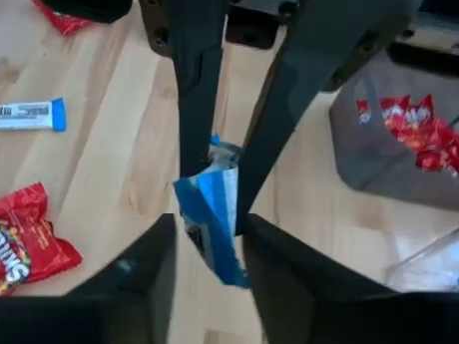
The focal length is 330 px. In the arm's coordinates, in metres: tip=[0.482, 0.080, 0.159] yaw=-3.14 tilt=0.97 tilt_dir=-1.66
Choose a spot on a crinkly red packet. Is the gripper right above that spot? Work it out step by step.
Crinkly red packet: pixel (13, 250)
Spot straight below the gripper: (217, 230)
Gap right in the picture ≈ -0.117 m
Gap up in the picture ≈ 0.041 m (measured in the arm's xy plane; from this camera angle, the point appears below the landing spot)
Picture right, in the arm's axes = (cos(yaw), sin(yaw)) = (cos(-3.14), sin(-3.14)) = (-1.000, -0.002)
Picture up, in the arm's axes = (-sin(yaw), cos(yaw)) = (0.002, -1.000)
Move = gap right × picture right + gap up × picture up = -0.117 × (-1.000, -0.002) + 0.041 × (0.002, -1.000) = (0.117, -0.041) m
Target = tip + move = (0.482, 0.080) + (0.117, -0.041) = (0.599, 0.039) m
Length of the move = √(0.117² + (-0.041)²) = 0.124 m
Lined up (within 0.02 m)? 0.124 ≥ 0.02, so no
